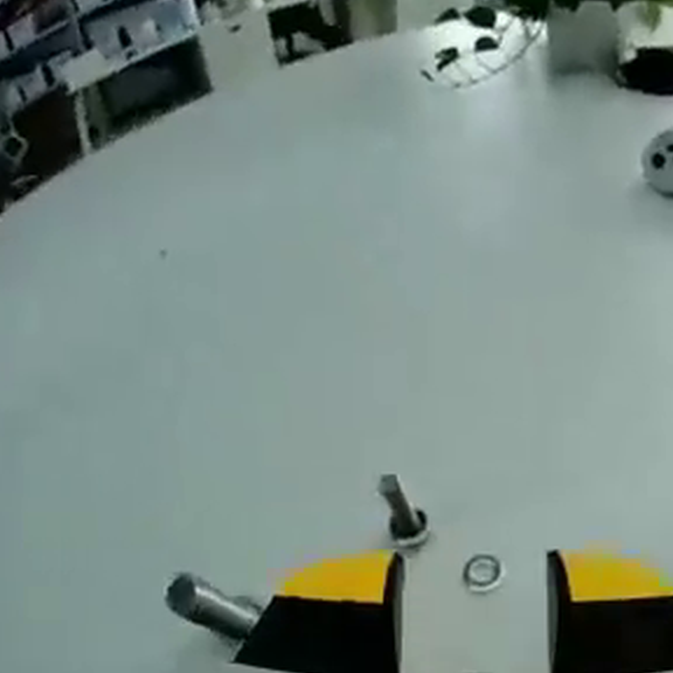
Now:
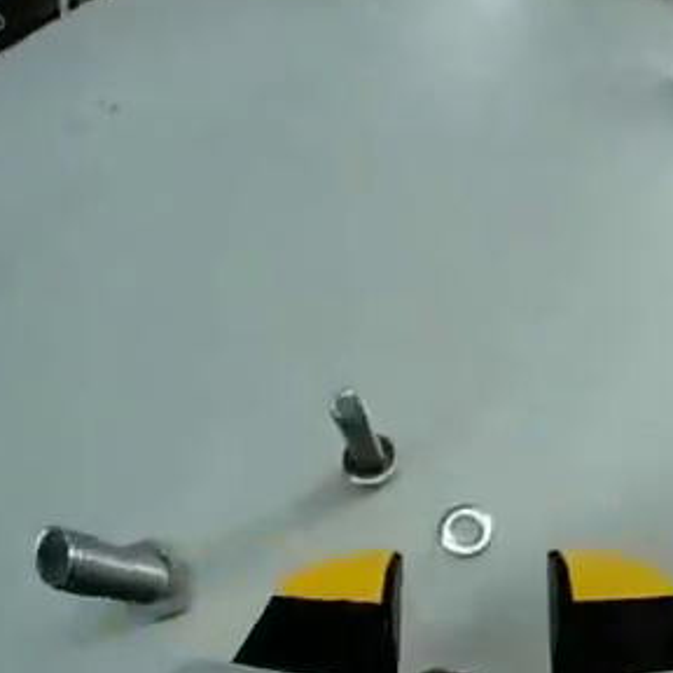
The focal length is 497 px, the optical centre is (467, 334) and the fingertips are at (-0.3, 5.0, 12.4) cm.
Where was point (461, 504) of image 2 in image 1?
[481, 555]
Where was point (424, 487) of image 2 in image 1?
[453, 544]
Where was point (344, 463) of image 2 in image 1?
[390, 529]
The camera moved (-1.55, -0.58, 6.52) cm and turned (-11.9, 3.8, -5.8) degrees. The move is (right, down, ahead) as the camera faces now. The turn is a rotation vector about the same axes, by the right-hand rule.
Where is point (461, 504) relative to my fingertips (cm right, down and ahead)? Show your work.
Same point in image 1: (481, 555)
Lens distortion: too large to triangulate
Estimated depth ≈ 17.7 cm
Right of the camera ≈ -0.2 cm
Down from the camera ≈ 6.3 cm
Offset = (right, down, depth) - fingertips = (-0.2, 6.3, 17.7) - (-0.3, 5.0, 12.4) = (0.1, 1.3, 5.3) cm
Would closing now pinch that exact spot? no
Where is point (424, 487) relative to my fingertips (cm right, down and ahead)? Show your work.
Same point in image 1: (453, 544)
Lens distortion: too large to triangulate
Estimated depth ≈ 18.0 cm
Right of the camera ≈ -1.6 cm
Down from the camera ≈ 5.7 cm
Offset = (right, down, depth) - fingertips = (-1.6, 5.7, 18.0) - (-0.3, 5.0, 12.4) = (-1.3, 0.7, 5.6) cm
Would closing now pinch that exact spot? no
